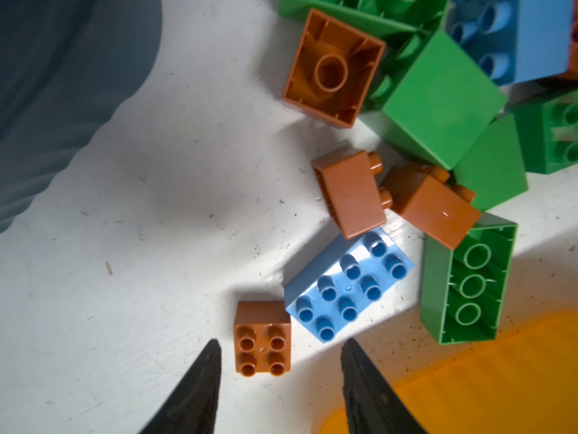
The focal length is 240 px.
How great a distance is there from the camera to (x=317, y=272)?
0.431ft

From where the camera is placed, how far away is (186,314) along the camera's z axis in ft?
0.494

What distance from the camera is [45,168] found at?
98 millimetres

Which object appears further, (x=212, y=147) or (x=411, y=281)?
(x=411, y=281)

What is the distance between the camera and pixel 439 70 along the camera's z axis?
0.091 meters

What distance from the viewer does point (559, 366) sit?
0.448ft

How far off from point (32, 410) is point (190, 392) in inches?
7.68

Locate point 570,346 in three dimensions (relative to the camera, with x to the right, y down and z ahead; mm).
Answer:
(156, 67, 142)

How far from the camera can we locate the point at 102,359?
0.512 ft

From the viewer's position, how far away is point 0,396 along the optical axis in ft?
0.525

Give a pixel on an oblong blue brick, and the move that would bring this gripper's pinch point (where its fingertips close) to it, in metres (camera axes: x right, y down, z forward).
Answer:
[348,286], offset (0.035, -0.015, 0.034)

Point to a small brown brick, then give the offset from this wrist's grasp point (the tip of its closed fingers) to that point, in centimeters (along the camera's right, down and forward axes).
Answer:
(262, 338), offset (-1.1, 1.4, 4.1)

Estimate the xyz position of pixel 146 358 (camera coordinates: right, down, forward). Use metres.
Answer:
(-0.094, 0.086, 0.158)

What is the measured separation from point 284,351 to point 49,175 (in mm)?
143

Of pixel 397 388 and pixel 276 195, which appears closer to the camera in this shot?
pixel 276 195

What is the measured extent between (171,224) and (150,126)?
49mm

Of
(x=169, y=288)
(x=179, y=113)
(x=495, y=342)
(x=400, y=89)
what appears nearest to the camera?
(x=400, y=89)

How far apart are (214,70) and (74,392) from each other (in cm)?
21.3

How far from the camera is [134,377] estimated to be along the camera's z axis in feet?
0.531
